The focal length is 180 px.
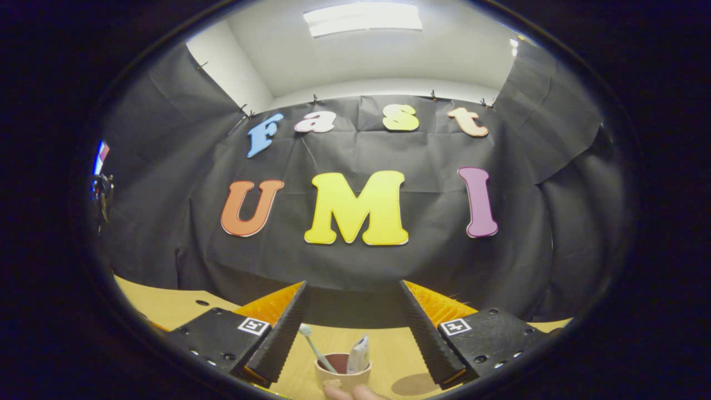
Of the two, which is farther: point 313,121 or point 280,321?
point 313,121

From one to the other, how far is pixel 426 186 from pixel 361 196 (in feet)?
0.837

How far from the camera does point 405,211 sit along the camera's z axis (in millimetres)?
610

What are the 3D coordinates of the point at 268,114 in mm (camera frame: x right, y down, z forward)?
(-668, -761, 1030)

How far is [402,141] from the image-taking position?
78.4cm

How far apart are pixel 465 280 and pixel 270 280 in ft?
2.228

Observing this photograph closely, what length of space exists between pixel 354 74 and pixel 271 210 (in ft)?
6.617

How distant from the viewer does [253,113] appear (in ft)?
3.558

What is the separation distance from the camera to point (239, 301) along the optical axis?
479 millimetres

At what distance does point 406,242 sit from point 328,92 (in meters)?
1.930

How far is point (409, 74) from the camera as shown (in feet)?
4.824

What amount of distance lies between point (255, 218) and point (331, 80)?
2.057 meters

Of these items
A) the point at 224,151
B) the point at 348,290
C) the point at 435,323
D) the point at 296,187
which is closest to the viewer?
the point at 435,323

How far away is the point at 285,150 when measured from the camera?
82.7 centimetres

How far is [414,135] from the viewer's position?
0.798 m

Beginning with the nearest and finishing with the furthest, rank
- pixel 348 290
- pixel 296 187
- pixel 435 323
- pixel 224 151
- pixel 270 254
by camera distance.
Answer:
pixel 435 323 → pixel 348 290 → pixel 270 254 → pixel 296 187 → pixel 224 151

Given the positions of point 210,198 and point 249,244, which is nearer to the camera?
point 249,244

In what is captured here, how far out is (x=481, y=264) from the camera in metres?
0.491

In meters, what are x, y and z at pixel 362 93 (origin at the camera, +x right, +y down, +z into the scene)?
(0.048, -1.273, 1.456)

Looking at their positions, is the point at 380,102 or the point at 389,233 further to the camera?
the point at 380,102

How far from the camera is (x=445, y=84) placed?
55.17 inches

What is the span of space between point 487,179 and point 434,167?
0.244 meters

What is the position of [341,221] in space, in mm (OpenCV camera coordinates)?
(-57, 66, 618)
